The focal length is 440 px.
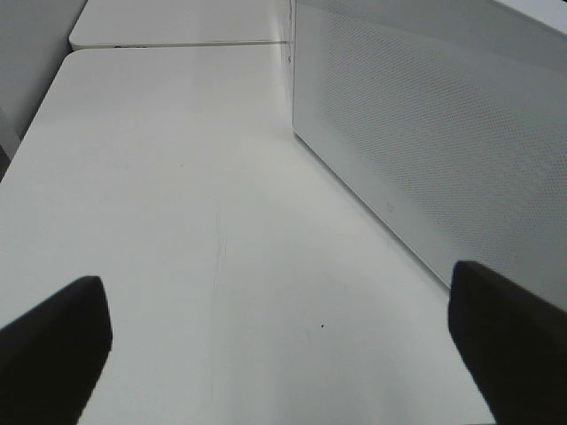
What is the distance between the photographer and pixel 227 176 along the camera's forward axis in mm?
503

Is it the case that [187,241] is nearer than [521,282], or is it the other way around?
[521,282]

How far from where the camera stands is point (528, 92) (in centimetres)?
25.4

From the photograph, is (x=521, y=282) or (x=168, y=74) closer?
(x=521, y=282)

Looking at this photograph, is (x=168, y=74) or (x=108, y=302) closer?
(x=108, y=302)

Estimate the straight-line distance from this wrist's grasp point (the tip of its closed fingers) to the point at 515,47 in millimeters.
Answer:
218

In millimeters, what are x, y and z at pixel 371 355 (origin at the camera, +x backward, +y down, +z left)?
(-362, 134, -74)

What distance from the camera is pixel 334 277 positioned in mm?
412

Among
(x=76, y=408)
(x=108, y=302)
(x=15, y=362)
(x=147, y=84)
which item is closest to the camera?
(x=15, y=362)

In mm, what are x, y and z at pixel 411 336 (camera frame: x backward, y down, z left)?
(-373, 121, -110)

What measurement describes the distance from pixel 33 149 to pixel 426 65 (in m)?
0.465

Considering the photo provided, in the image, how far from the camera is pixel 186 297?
40.1cm

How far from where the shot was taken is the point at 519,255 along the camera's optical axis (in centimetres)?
30.9

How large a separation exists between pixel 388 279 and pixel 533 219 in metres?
0.153

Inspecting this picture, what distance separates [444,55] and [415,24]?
3.1 cm

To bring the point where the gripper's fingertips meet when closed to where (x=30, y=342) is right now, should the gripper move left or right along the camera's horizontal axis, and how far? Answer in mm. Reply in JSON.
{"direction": "left", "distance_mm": 49}

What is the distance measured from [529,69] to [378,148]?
164 mm

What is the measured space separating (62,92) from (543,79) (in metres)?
0.590

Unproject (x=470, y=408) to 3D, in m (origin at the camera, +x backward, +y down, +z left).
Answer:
(-0.334, 0.163, -0.143)

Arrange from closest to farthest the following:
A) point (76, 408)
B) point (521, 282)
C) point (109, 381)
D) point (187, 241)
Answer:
point (76, 408)
point (521, 282)
point (109, 381)
point (187, 241)

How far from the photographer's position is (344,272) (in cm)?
41.6

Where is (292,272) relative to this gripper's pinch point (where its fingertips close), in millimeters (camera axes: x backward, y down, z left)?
(-296, 44, -11)

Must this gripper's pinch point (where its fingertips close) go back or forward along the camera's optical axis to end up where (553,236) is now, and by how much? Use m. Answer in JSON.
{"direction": "forward", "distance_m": 0.157}

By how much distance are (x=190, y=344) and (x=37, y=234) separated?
20.8 cm

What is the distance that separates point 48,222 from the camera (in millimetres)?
460

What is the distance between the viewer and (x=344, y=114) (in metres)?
0.428

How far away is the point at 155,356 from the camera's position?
1.195 ft
